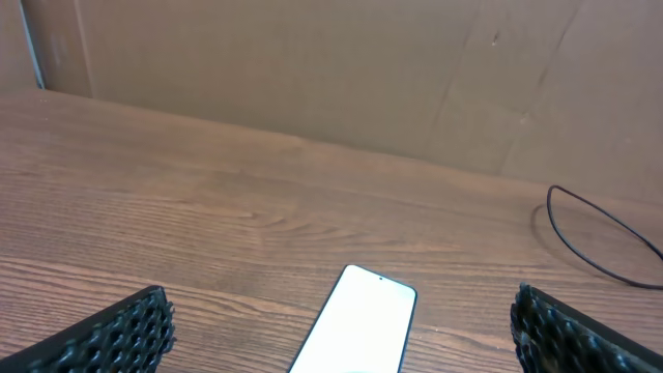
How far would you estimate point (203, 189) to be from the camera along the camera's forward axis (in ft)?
1.387

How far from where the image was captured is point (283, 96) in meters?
0.598

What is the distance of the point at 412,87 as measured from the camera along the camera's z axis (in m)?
0.567

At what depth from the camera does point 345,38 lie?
1.776 feet

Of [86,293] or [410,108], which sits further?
[410,108]

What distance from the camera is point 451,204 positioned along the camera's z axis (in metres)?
0.500

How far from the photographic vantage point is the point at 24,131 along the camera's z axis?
18.40 inches

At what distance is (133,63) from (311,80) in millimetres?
328

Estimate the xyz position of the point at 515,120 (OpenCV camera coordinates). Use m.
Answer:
(0.317, -0.115, 0.579)

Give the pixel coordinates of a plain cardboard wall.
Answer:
(312, 72)

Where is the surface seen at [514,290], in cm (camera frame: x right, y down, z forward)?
(19.7, 11.2, 36.2)

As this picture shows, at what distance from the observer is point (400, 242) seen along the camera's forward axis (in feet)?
1.309

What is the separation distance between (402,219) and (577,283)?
8.44 inches

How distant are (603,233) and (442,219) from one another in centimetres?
26.4

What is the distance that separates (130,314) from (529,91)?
63.5cm

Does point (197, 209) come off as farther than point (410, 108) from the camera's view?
No

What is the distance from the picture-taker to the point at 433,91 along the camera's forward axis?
56.7 centimetres

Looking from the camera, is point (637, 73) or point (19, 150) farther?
point (637, 73)
